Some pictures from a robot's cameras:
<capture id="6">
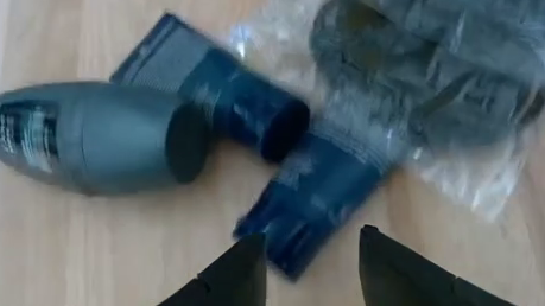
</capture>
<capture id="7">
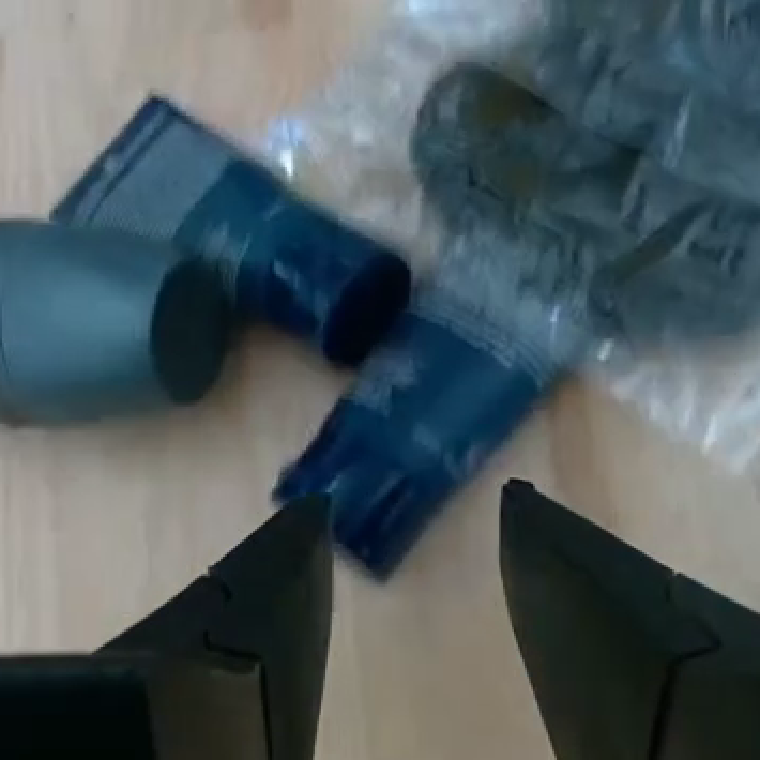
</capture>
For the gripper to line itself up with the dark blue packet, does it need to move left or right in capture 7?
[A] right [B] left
B

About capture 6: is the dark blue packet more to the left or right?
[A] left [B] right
A

